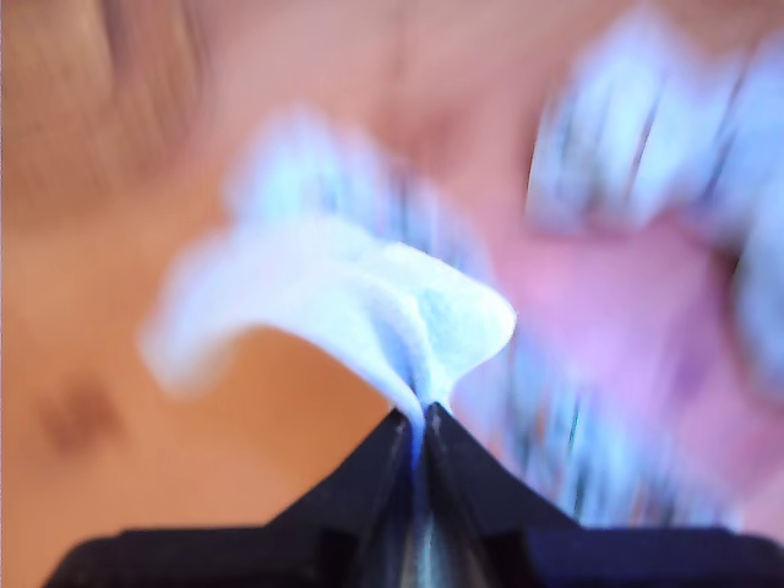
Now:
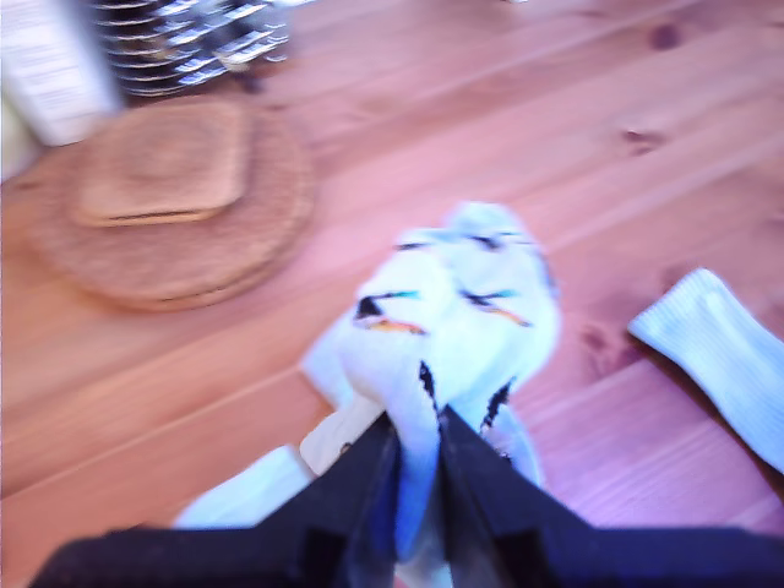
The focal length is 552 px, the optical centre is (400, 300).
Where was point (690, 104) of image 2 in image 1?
out of view
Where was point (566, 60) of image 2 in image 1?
out of view
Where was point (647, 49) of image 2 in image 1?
out of view
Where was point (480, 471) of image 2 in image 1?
on the gripper
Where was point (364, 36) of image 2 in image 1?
out of view
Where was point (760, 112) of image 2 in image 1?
out of view
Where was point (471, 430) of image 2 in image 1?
on the gripper
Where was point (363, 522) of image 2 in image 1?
on the gripper
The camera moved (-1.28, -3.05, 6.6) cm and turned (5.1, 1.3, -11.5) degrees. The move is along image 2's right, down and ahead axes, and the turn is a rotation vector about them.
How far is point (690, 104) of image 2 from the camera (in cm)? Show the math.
Same point in image 1: out of view, so can't triangulate
Depth by eye ≈ 32.6 cm
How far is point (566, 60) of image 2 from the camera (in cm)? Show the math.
Same point in image 1: out of view, so can't triangulate
Depth by eye ≈ 34.3 cm
